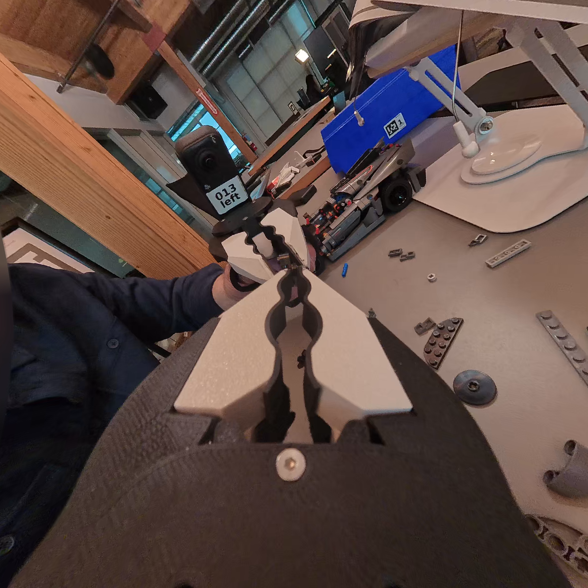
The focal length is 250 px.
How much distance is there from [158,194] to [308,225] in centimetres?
499.9

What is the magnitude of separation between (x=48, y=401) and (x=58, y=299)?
0.148 metres

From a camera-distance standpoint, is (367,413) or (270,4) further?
(270,4)

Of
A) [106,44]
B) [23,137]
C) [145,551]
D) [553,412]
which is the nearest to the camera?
[145,551]

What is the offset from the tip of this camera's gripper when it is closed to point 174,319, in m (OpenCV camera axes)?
(-0.218, 0.061, 0.297)

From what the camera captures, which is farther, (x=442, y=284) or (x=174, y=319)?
(x=174, y=319)

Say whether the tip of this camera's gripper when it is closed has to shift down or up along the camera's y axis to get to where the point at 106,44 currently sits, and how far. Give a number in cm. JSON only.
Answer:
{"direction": "up", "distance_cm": 373.6}

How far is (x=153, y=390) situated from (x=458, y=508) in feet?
0.238

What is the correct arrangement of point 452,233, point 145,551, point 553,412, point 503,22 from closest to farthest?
point 145,551 < point 553,412 < point 503,22 < point 452,233

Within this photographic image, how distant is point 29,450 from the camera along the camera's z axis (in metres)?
0.272

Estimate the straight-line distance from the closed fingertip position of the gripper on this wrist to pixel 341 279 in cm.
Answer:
21.0

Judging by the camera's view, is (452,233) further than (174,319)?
No

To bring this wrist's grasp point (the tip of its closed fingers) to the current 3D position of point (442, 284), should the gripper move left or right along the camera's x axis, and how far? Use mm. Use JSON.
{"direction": "right", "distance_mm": 142}

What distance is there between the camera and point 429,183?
0.355 m

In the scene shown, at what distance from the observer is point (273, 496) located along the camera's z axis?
1.78 inches

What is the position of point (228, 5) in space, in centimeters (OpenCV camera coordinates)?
(-112.2, -492.3, 421.2)

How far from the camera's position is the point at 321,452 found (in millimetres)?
51

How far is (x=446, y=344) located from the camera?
196 millimetres

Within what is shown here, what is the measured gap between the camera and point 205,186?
0.250 m

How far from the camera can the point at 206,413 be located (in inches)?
2.48

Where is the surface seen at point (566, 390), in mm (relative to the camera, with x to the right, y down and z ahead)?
(153, 54, 139)

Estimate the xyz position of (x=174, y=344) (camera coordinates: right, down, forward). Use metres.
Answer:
(-1.172, 0.492, 2.411)

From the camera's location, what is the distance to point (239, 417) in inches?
2.58

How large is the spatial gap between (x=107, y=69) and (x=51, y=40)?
743 mm

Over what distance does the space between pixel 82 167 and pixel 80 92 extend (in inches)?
180.08

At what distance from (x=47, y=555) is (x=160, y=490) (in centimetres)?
1.9

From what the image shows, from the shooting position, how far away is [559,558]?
4.20 inches
